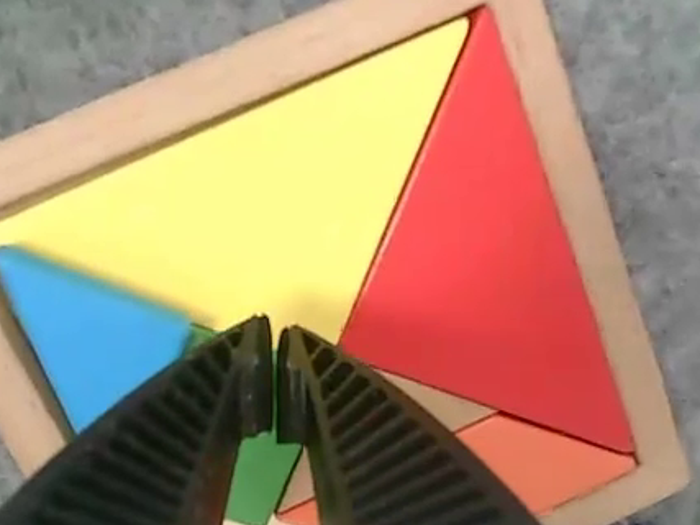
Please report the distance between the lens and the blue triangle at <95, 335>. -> Roughly 127 mm.
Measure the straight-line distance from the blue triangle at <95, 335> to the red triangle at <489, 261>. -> approx 73 mm
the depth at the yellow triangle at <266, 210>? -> 133 mm from the camera.
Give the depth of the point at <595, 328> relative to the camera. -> Its depth is about 150 mm.
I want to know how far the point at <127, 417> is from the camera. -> Maybe 99 mm.
